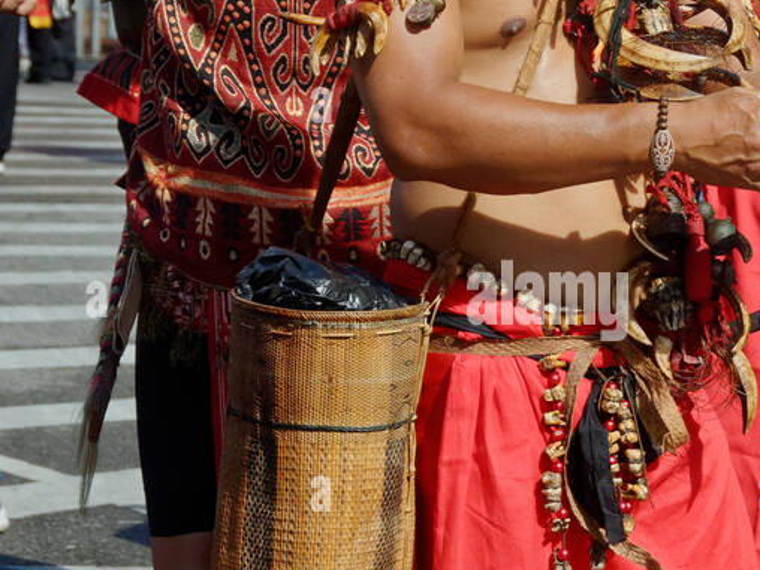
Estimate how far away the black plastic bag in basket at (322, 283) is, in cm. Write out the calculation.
Endpoints: (241, 271), (400, 305)
Real size ≈ 19.8 cm
Apparent size = √((400 - 241)² + (305 - 271)²) = 163 px
Focal length ≈ 2440 px
Depth = focal length × real size / apparent size = 2440 × 19.8 / 163 = 296.4 cm
